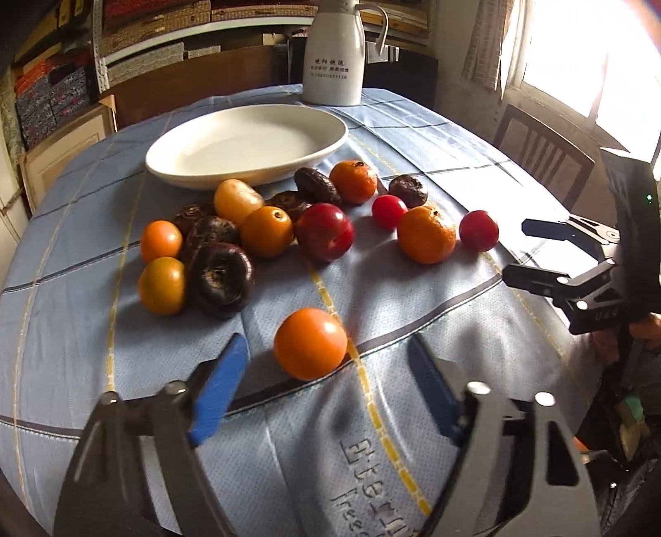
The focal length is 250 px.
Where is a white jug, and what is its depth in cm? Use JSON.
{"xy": [334, 62], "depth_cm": 40.1}
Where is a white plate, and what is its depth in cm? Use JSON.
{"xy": [258, 144], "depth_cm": 30.6}
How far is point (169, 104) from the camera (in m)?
0.828
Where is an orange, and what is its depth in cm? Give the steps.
Pixel: (310, 342)
Opposite edges: (284, 369), (335, 319)
Size in the image = √((335 - 284)² + (369 - 319)²) = 71 px
True size ≈ 3.5 cm
Depth = focal length · true size / size in the image = 250 · 3.5 / 71 = 12.3 cm
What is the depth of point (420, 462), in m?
0.097
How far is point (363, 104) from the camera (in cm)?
51.9
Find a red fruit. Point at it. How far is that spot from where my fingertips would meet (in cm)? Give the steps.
Where the fingertips would meet: pixel (326, 338), depth ≈ 13.1 cm
Red fruit: pixel (324, 231), depth ≈ 16.5 cm
Forward = object depth - fingertip depth = 16.5 - 13.1 = 3.4 cm
Right of the fingertips ≈ -0.1 cm
Down from the fingertips ≈ -6.1 cm
Total distance = √(forward² + right² + down²) = √(3.4² + (-0.1)² + (-6.1)²) = 7.0 cm
